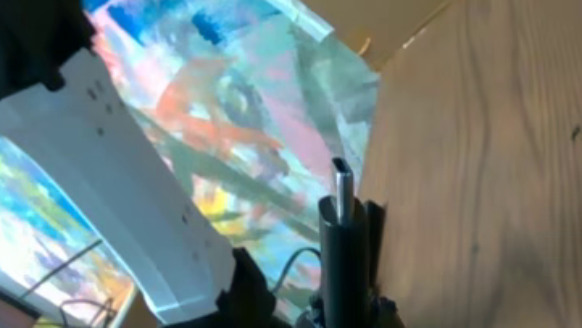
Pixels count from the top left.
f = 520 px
Q1. What distance separates the spot at pixel (18, 317) from the camera?
A1. ~156 cm

Q2. Depth of the spot at pixel (165, 257) from the viewer?
A2. ~37 cm

Q3. When you look at this photo, can you tell me which of the two, the spot at pixel (410, 204) or the spot at pixel (74, 28), is positioned farther away from the camera that took it?
A3. The spot at pixel (410, 204)

Q4. Tell me the distance from the viewpoint to the spot at pixel (399, 47).
A4. ~86 cm

